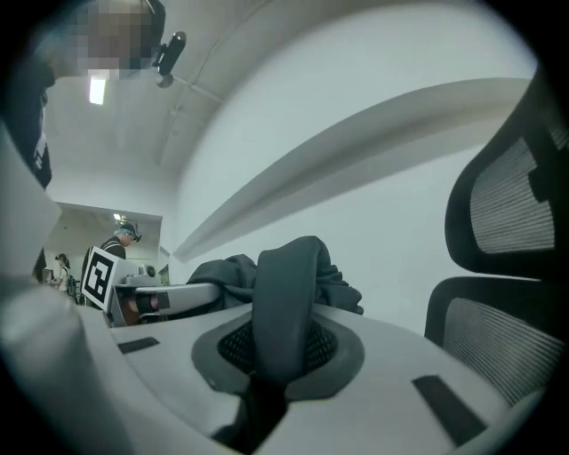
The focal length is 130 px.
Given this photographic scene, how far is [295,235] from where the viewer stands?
1.835 feet

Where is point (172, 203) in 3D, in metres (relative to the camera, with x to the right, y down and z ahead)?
(-1.947, -0.435, 1.888)

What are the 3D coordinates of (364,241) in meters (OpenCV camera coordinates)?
(0.256, 0.042, 0.395)

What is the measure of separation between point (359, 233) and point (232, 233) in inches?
29.15

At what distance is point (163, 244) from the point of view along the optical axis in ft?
5.360

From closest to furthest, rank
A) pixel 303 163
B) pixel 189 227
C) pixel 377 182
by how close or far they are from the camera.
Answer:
1. pixel 377 182
2. pixel 303 163
3. pixel 189 227

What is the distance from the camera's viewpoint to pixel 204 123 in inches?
57.25

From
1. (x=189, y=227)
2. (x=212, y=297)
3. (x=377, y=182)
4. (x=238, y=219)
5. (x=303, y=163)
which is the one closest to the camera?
(x=212, y=297)

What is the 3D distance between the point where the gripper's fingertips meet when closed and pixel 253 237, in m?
0.632

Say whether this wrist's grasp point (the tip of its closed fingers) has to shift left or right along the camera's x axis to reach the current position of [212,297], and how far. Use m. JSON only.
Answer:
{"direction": "left", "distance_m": 0.088}

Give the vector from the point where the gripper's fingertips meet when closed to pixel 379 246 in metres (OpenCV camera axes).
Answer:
(0.298, 0.004, 0.260)

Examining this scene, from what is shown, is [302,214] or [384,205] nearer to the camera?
[384,205]

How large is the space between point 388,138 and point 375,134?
0.053 metres

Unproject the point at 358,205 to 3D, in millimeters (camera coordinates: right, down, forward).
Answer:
(247, -76, 418)

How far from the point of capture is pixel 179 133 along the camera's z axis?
1.444 meters

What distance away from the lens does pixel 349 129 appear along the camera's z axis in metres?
0.343

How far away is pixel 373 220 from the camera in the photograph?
15.15 inches

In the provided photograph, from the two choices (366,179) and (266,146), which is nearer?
(366,179)

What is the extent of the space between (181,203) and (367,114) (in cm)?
191.6

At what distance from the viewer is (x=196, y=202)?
3.306ft

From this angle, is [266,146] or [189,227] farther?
[189,227]

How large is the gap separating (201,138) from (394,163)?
1.986 metres

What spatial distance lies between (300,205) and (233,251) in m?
0.540

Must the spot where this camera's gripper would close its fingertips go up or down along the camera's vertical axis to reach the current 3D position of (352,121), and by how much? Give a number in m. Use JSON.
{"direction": "up", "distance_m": 0.372}

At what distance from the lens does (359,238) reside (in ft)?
1.334

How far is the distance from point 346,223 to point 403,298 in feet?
0.990

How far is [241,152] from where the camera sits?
623mm
